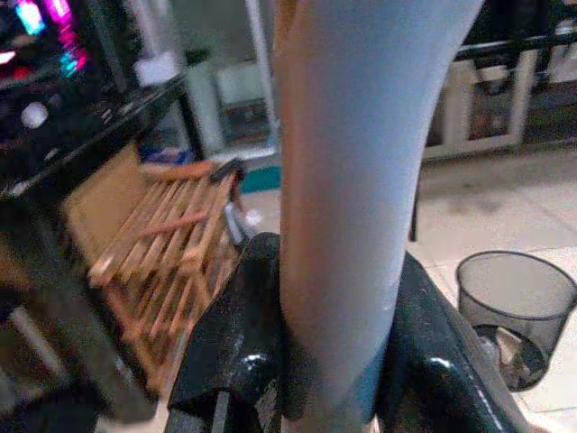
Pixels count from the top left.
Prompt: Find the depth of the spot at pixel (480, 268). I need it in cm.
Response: 93.1 centimeters

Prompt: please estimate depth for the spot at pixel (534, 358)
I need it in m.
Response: 0.826 meters

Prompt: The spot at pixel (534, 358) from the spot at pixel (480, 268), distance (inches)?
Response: 9.0 inches

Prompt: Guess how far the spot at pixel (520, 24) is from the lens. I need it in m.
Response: 0.966 meters

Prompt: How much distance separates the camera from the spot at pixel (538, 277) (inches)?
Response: 33.6 inches

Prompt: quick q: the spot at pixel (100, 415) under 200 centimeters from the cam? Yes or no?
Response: yes

